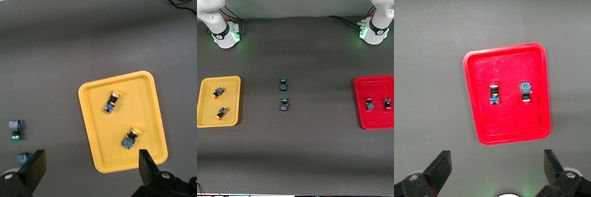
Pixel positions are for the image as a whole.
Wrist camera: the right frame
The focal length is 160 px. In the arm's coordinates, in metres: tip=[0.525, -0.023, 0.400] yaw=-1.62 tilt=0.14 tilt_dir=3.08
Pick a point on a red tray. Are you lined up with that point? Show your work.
Red tray: pixel (507, 118)
Going straight down, the gripper lands at: (505, 92)
Gap right in the image ~ 0.005 m
Gap up in the image ~ -0.101 m
Image right, in the arm's axes = (cos(yaw), sin(yaw)) = (cos(-1.62), sin(-1.62)) = (-0.049, -0.999)
Image up, in the arm's axes = (-sin(yaw), cos(yaw)) = (0.999, -0.049)
Move = gap right * image right + gap up * image up = 0.005 * (-0.049, -0.999) + (-0.101) * (0.999, -0.049) = (-0.101, 0.000) m
Goal = tip + move = (0.525, -0.023) + (-0.101, 0.000) = (0.424, -0.023) m
Distance to move = sqrt((-0.101)**2 + 0.000**2) = 0.101 m
Lined up (within 0.02 m)? 0.101 >= 0.02, so no
